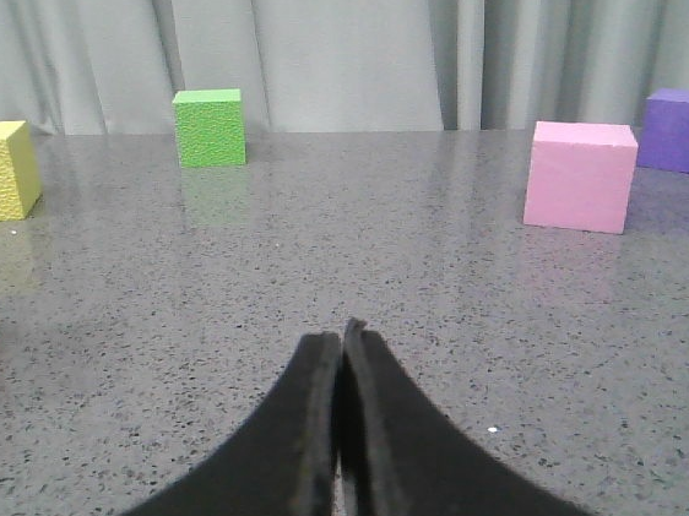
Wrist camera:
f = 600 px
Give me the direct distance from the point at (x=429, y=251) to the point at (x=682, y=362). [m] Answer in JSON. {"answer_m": 0.154}
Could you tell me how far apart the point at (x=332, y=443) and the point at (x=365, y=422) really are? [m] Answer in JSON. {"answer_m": 0.012}
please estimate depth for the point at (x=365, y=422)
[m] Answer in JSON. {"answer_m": 0.083}
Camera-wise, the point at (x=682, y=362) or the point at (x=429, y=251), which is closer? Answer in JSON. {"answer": "point at (x=682, y=362)"}
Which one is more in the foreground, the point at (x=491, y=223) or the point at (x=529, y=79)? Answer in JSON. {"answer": "point at (x=491, y=223)"}
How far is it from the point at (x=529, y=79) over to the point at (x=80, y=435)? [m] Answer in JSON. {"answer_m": 0.598}
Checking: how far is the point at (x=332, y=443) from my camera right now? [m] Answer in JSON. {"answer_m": 0.093}
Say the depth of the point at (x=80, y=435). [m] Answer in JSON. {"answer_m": 0.234}
